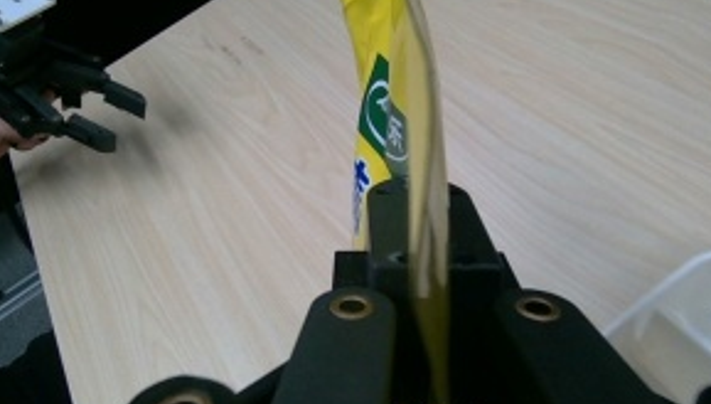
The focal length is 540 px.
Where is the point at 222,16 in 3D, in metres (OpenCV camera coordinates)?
(-0.161, -0.226, 0.641)

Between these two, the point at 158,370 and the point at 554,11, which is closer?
the point at 158,370

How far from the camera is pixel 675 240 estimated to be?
330 mm

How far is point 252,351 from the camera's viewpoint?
0.369 metres

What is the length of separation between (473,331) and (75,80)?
1.627ft

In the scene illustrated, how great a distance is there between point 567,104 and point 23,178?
54.5cm

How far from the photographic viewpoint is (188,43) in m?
0.627

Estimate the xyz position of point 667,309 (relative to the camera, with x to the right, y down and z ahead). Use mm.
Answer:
(160, 55, 274)

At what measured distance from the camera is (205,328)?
391 mm

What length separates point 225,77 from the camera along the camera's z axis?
1.851ft

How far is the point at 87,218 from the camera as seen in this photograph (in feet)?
1.645

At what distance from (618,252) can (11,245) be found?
5.265ft

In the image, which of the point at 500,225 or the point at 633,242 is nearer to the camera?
the point at 633,242

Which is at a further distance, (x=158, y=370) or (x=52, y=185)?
(x=52, y=185)

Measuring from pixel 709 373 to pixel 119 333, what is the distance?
0.381m

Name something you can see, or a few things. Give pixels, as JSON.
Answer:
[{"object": "pouch", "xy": [392, 94]}]

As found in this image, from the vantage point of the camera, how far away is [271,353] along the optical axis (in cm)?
36.3

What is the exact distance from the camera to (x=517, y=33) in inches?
18.70
